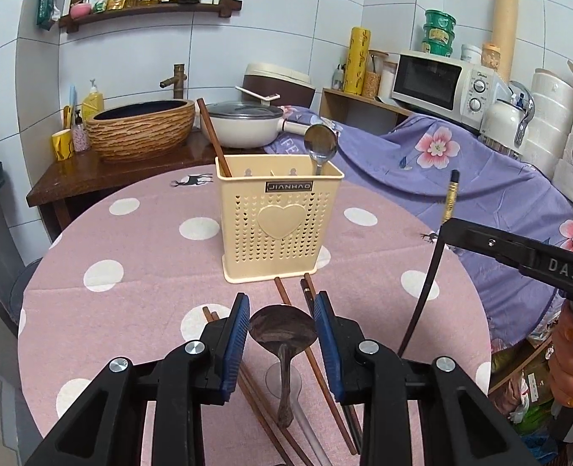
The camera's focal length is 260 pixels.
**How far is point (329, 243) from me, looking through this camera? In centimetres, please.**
44.0cm

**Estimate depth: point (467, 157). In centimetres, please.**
64.5cm

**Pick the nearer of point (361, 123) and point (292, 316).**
Point (292, 316)

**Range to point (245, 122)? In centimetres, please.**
71.0cm

